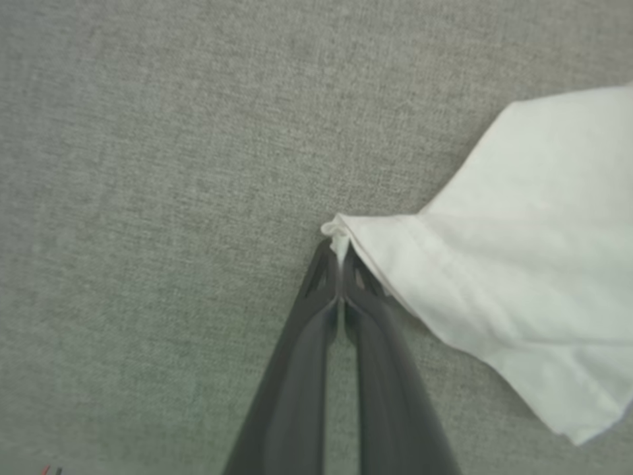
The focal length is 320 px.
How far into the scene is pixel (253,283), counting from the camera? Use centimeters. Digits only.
9.7
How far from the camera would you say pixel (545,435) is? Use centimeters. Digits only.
9.9
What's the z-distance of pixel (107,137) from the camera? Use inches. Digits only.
3.8
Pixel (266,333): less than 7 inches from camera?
yep
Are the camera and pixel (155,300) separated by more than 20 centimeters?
nope
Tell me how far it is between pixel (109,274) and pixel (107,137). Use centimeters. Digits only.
4.1
